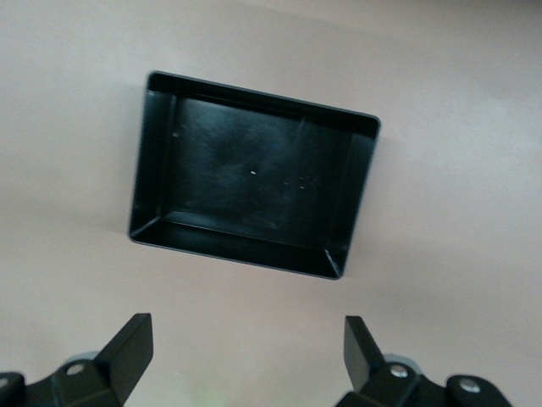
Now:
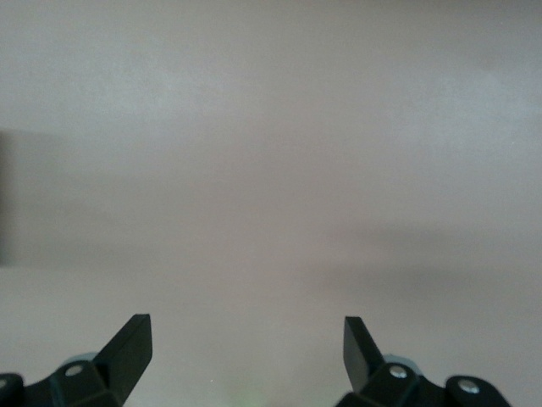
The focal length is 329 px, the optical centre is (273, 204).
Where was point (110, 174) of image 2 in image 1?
[99, 147]
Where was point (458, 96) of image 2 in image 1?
[464, 120]
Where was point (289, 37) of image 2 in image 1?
[304, 35]
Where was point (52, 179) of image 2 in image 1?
[36, 143]
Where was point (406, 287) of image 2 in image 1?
[385, 304]
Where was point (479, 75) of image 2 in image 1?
[488, 102]
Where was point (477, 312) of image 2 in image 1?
[451, 338]
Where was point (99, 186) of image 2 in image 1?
[86, 157]
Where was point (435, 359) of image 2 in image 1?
hidden
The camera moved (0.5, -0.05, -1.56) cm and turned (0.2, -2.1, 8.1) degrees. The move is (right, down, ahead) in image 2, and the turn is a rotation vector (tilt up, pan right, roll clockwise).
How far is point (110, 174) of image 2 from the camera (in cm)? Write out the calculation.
Same point in image 1: (99, 147)
Lens distortion: small
Without the rotation = (99, 147) rotated by (-0.2, 2.1, -8.1) degrees = (108, 173)
Disparity in x = 108 - 110 = -2 px, too small to triangulate
Depth by eye: about 57.5 cm
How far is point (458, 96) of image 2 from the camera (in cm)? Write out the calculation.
Same point in image 1: (464, 120)
Lens distortion: small
Without the rotation = (464, 120) rotated by (-0.2, 2.1, -8.1) degrees = (466, 92)
Disparity in x = 466 - 458 = 8 px, too small to triangulate
Depth by eye: about 54.1 cm
